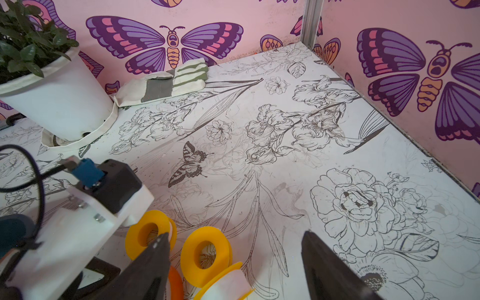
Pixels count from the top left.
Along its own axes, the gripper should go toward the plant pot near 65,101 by 32.4cm left and 1.8cm up.
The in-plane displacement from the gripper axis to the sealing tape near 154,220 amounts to 11.2cm left and 9.6cm down.
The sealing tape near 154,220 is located 17.8cm from the end effector's fingertips.
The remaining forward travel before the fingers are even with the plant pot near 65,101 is 25.5cm.
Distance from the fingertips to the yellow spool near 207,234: 13.0cm.
